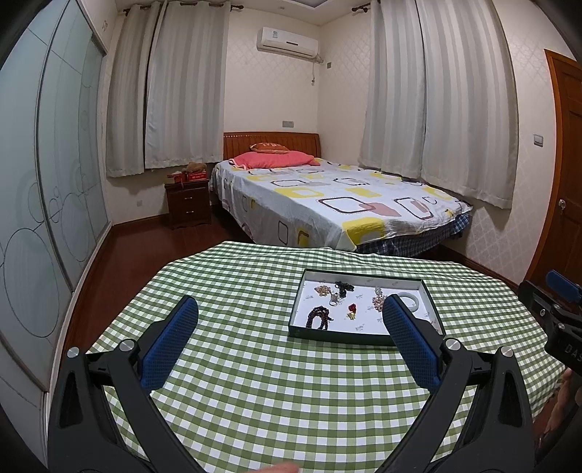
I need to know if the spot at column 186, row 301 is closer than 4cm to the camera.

No

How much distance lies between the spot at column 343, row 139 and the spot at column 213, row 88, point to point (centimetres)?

167.2cm

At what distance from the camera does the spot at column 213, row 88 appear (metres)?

1.959m

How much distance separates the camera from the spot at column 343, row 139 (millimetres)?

2587mm

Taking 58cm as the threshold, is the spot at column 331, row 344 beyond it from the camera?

No

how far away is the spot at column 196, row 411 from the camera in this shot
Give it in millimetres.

240mm

